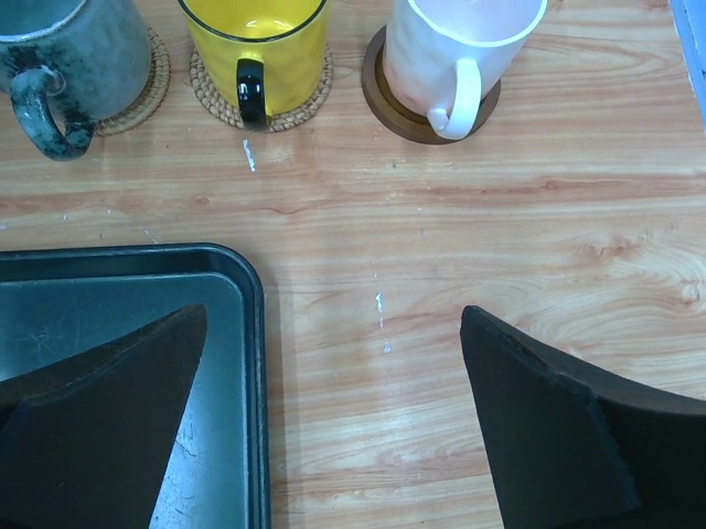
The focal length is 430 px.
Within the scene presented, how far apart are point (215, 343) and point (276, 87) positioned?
171mm

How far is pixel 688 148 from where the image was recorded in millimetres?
350

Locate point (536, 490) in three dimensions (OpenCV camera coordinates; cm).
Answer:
(4.0, 4.9, 9.1)

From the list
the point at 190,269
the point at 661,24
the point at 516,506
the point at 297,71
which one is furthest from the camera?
the point at 661,24

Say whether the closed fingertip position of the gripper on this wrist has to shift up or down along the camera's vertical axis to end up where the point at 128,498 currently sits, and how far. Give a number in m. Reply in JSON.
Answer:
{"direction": "down", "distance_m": 0.036}

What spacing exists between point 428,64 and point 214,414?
25.8 cm

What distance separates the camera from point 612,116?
35.0 cm

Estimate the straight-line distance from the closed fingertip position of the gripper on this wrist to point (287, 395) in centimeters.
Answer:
15.3

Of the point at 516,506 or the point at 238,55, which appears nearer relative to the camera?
the point at 516,506

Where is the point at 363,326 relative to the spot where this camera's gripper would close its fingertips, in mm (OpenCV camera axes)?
(16, 25, 146)

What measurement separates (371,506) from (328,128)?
26.4 centimetres

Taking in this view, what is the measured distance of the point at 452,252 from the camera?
31.2 cm

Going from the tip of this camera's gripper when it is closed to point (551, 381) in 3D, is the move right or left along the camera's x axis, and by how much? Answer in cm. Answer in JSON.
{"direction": "right", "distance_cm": 4.7}

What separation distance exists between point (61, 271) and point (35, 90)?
0.369 feet

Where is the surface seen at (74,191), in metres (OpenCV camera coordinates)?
(-0.192, -0.049, 0.297)

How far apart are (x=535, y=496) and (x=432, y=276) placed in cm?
22.0

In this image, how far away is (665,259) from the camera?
327mm

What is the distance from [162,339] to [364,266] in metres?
0.198

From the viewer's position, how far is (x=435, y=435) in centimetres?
28.4

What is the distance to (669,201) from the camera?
1.108 ft

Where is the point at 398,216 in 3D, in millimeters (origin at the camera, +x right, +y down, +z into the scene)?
(36, -33, 315)

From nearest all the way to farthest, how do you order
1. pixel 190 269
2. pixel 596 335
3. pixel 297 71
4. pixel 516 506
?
pixel 516 506 < pixel 297 71 < pixel 190 269 < pixel 596 335

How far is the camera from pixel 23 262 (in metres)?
0.264

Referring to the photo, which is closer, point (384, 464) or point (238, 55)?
point (238, 55)

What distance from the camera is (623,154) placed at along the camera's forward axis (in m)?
0.343

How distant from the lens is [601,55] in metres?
0.361

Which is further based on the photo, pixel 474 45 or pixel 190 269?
pixel 190 269
